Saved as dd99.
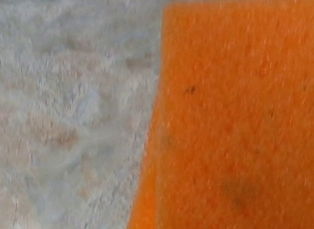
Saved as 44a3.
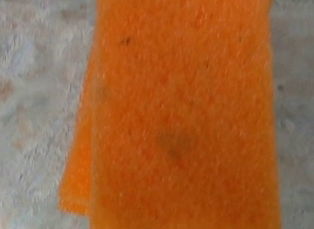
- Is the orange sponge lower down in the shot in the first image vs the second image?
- yes
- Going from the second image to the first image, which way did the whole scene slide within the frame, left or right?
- right
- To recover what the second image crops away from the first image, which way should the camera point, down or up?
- up
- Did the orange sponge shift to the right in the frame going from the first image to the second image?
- no
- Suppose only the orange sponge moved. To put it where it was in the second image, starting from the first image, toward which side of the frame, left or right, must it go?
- left
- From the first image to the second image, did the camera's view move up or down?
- down
